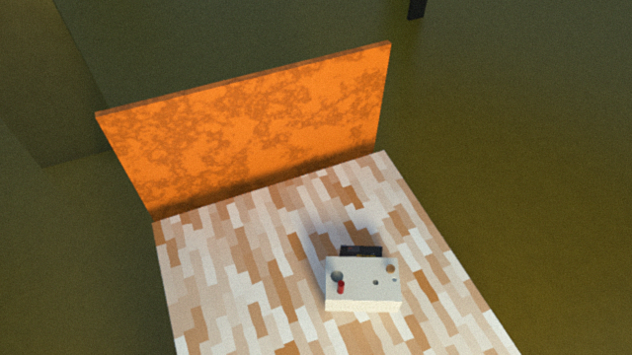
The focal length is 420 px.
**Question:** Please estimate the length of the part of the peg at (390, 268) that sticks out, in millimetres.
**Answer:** 8 millimetres

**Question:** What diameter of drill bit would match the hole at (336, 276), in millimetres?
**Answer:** 34 millimetres

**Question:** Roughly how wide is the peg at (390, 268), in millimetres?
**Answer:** 23 millimetres

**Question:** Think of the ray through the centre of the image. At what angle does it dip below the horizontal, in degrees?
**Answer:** 52 degrees

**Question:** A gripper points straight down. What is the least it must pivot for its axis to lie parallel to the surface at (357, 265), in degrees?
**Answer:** 90 degrees

